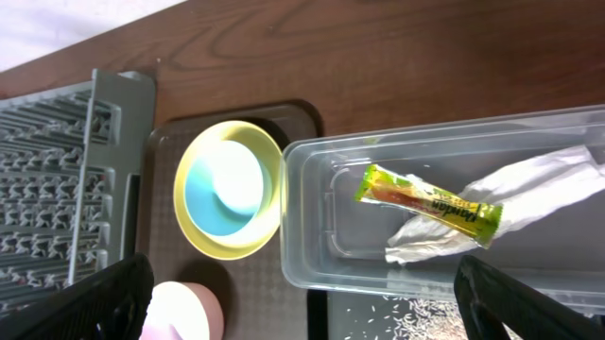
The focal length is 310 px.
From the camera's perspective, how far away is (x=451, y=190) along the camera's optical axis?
31.5 cm

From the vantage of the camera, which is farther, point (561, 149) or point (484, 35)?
point (484, 35)

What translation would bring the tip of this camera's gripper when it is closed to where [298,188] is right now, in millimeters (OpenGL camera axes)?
(-1, 15, -206)

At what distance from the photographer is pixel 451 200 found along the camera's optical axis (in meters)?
0.290

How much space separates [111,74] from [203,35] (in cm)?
15.2

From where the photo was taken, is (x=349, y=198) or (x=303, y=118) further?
(x=303, y=118)

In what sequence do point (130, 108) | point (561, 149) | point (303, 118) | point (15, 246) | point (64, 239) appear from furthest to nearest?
point (15, 246) → point (64, 239) → point (130, 108) → point (303, 118) → point (561, 149)

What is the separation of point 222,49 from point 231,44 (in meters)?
0.016

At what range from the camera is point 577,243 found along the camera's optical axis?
27.0cm

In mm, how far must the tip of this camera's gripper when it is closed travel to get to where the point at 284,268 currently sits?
189

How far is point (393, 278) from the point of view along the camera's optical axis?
0.282 meters

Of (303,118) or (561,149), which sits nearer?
(561,149)

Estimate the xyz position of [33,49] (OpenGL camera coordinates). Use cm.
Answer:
(-57.7, 25.8, -65.9)

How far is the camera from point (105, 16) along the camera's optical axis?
21.93 inches

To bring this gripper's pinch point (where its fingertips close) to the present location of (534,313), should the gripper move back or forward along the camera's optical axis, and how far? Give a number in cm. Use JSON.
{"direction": "back", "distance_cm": 3.1}

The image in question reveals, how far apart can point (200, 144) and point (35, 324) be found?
1.304 ft

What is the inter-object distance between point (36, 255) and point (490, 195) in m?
0.741

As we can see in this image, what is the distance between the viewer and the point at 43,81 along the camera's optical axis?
0.676m

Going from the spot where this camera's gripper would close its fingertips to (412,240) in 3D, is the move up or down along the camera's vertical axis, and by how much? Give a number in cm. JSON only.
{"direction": "down", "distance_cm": 3.8}

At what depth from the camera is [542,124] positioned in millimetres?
226

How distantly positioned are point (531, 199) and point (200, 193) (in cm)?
36.6

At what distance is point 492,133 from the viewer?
0.246 meters

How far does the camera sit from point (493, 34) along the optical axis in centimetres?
32.4

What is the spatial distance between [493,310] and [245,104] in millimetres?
409

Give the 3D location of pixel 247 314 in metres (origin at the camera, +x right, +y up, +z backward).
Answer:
(-0.068, -0.191, -0.398)

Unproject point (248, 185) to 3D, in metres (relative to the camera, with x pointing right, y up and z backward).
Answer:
(-0.069, -0.023, -0.409)

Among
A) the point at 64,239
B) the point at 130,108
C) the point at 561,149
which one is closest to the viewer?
the point at 561,149
